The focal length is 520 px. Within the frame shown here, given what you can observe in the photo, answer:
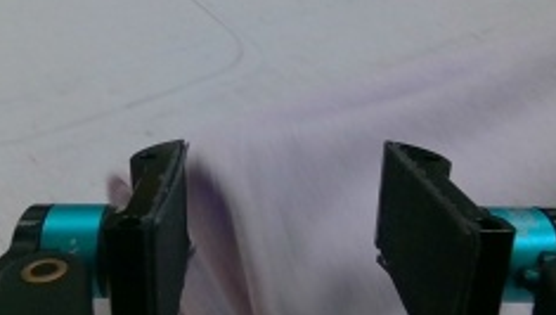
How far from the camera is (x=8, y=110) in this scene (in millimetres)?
191

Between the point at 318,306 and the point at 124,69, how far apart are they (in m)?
0.147

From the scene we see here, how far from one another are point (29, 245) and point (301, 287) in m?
0.067

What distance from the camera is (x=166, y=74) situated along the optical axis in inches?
8.98

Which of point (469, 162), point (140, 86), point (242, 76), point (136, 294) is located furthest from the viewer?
point (242, 76)

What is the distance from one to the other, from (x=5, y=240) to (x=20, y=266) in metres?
0.099

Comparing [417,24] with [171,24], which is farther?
[417,24]

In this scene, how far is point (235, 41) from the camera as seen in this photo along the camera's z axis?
259mm

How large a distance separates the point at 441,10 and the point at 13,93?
0.842 ft

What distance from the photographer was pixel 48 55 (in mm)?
221

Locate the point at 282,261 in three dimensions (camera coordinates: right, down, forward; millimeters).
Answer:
(1, 25, 122)

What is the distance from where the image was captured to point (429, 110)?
0.196 m

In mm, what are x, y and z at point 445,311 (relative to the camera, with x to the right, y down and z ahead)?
(24, 23, 78)

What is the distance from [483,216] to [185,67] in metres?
0.180

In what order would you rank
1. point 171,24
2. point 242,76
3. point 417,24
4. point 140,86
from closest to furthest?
point 140,86
point 242,76
point 171,24
point 417,24

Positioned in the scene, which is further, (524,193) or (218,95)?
(218,95)

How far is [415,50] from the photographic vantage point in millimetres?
287

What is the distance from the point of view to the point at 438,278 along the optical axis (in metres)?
0.081

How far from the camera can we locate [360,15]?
0.306m

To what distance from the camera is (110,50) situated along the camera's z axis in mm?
232

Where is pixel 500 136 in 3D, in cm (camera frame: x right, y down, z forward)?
(8.7, -0.8, 20.9)

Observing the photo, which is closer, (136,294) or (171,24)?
(136,294)
